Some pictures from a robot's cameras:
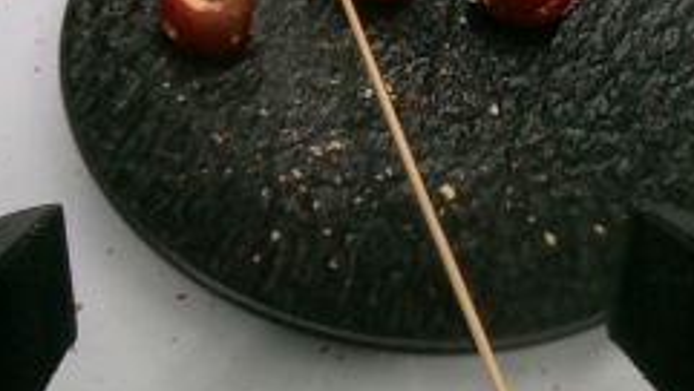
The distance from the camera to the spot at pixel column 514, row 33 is 214 mm.
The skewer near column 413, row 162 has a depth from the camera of 183 mm.
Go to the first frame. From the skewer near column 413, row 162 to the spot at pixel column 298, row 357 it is 64 mm.
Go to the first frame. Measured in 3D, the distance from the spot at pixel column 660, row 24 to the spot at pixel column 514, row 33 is 45 mm.
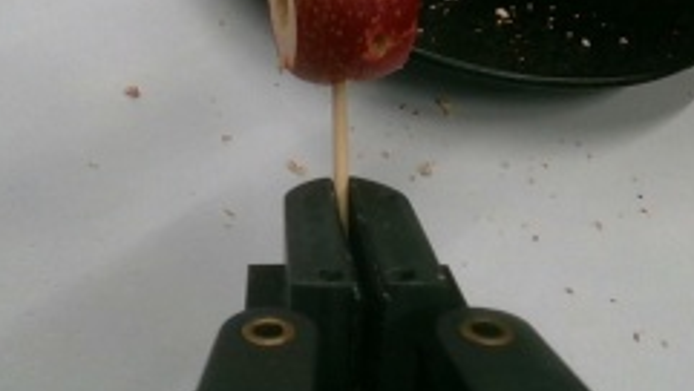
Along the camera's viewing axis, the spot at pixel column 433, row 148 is 193 mm out.
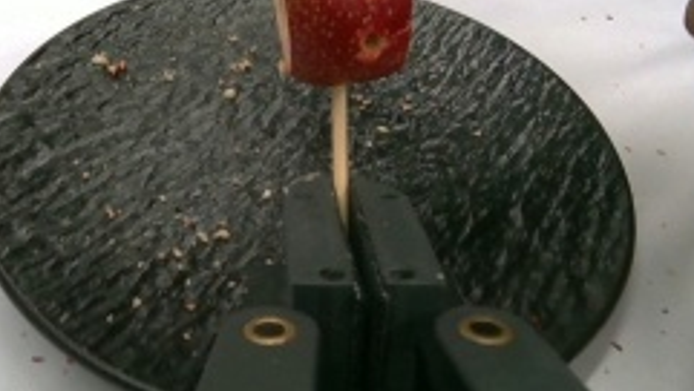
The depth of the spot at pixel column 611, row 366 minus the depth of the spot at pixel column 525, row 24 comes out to -136 mm.
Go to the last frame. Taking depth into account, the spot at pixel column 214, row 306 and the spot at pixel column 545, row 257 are 97 mm apart.
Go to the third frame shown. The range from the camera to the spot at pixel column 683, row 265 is 220 mm.
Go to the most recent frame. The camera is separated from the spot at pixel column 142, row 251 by 174 mm.
